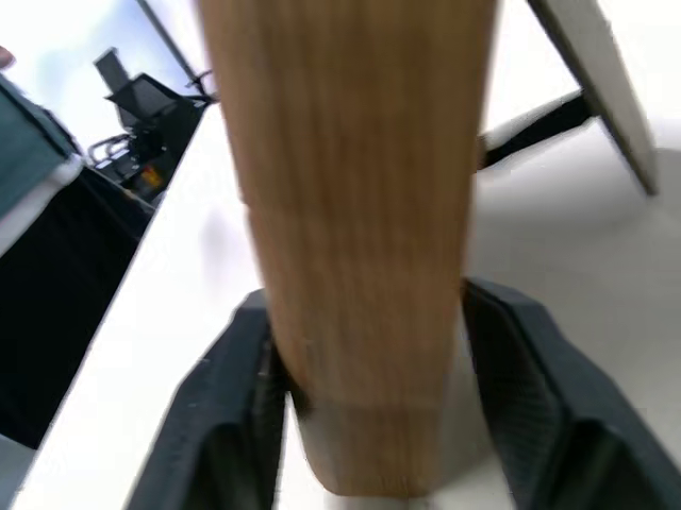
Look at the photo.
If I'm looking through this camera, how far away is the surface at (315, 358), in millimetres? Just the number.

66

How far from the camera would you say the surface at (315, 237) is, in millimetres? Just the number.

56

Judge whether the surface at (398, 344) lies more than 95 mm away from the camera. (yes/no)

no

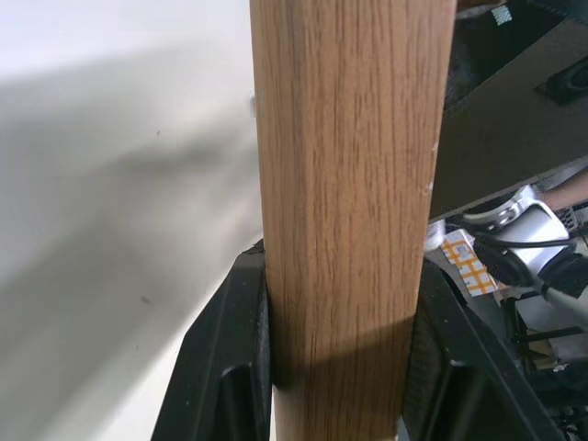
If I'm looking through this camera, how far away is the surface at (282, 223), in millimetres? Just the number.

67

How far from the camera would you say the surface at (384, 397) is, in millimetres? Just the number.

76

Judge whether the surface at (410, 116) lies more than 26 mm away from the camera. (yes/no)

yes

